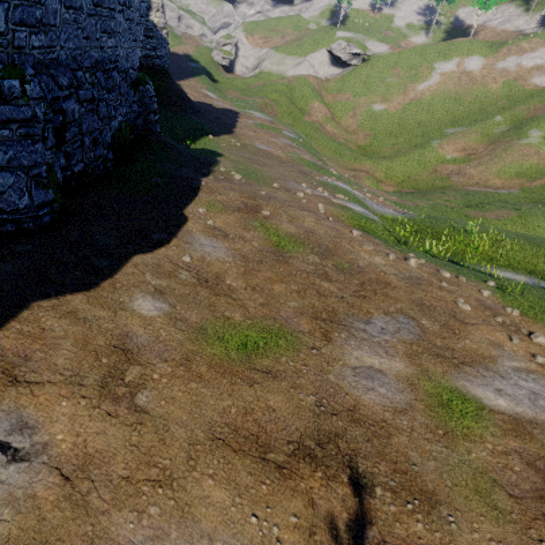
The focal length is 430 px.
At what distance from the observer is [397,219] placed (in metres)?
21.7

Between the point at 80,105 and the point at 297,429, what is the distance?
8.84m

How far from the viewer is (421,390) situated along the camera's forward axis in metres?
7.20

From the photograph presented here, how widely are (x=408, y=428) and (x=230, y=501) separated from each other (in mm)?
2912

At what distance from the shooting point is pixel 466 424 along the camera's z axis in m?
6.81

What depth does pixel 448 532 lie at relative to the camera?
5206 millimetres

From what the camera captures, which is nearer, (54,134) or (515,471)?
(515,471)

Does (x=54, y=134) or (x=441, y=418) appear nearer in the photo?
(x=441, y=418)

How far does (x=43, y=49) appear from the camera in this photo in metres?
8.21

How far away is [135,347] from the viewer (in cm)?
592

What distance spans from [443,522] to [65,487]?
4.03 m

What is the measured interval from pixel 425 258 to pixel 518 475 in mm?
7549

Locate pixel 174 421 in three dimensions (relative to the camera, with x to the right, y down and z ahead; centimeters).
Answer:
(-118, 172, 512)

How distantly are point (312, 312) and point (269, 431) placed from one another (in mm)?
3039

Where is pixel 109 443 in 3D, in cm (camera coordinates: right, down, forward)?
(-174, 178, 456)

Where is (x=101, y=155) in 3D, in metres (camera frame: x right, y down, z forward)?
(-4.86, -3.32, 11.46)

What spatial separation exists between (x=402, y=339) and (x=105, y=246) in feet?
18.8

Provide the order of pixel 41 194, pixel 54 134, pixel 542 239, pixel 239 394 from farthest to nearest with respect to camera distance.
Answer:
pixel 542 239 → pixel 54 134 → pixel 41 194 → pixel 239 394

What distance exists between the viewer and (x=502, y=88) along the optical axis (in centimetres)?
6784

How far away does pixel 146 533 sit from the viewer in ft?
13.0

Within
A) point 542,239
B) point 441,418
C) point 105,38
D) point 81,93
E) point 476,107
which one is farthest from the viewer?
point 476,107

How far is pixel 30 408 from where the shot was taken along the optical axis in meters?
4.55

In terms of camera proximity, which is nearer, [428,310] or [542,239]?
[428,310]
